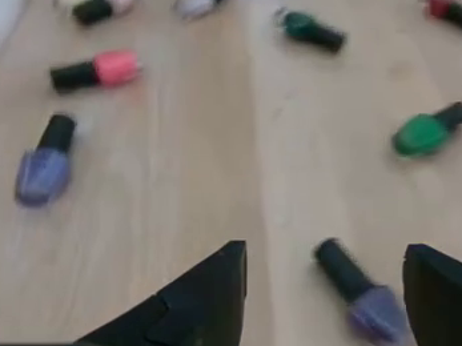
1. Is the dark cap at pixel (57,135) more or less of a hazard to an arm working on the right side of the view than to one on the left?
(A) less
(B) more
(A)
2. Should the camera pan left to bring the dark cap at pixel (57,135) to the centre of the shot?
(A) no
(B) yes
(B)
